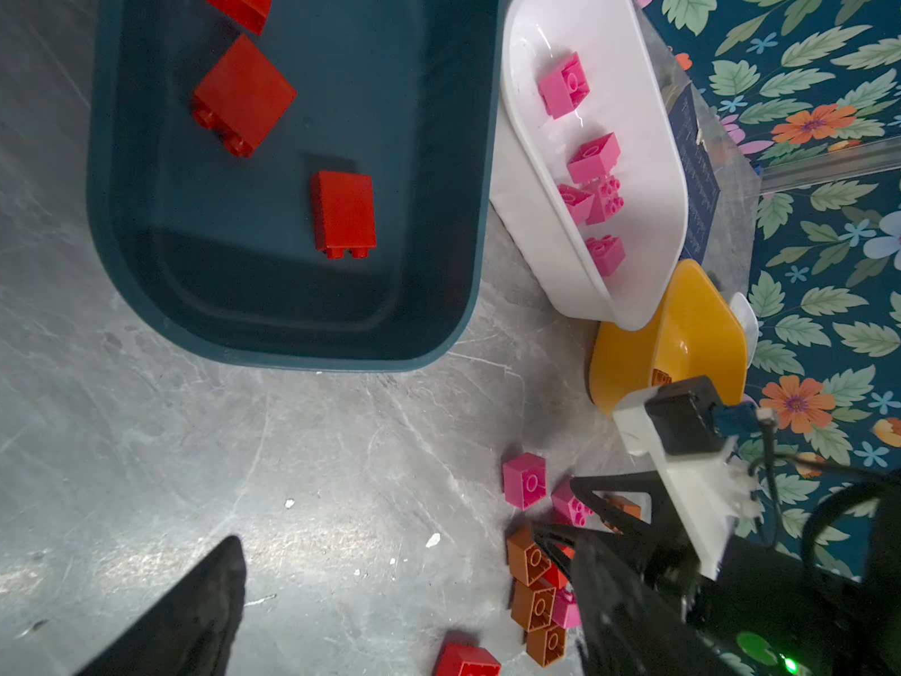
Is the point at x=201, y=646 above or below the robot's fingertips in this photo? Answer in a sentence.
The point at x=201, y=646 appears below the robot's fingertips in the photo.
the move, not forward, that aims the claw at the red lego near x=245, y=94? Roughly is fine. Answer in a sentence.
Go 8 cm to the left and 10 cm up.
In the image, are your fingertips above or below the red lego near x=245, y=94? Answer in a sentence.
In the image, the fingertips are below the red lego near x=245, y=94.
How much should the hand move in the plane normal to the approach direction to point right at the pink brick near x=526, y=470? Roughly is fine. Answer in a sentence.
In gripper coordinates, pointing the fingers straight at the pink brick near x=526, y=470 calls for a shift of 9 cm to the right and 14 cm down.
